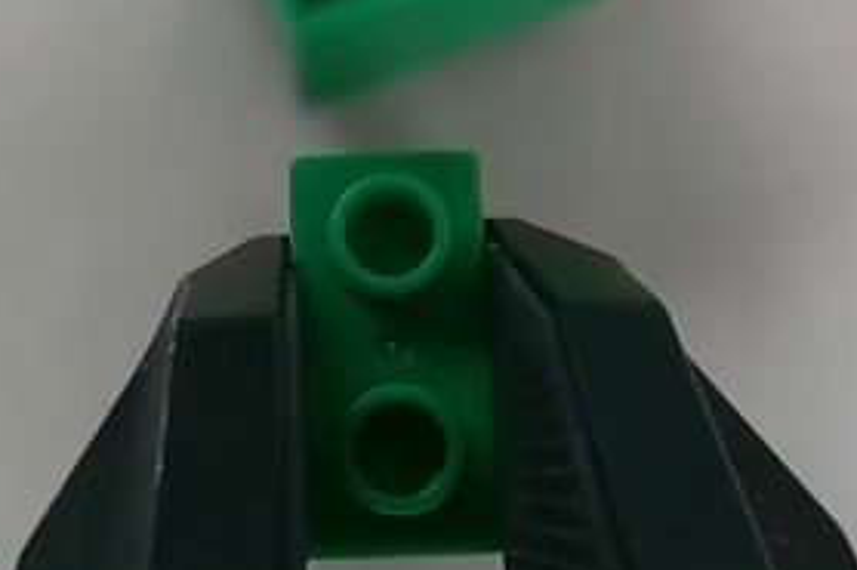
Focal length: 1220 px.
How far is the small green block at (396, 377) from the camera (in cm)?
9.4
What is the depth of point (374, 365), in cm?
9.4
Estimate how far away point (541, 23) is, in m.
0.12
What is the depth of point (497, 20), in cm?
11.4
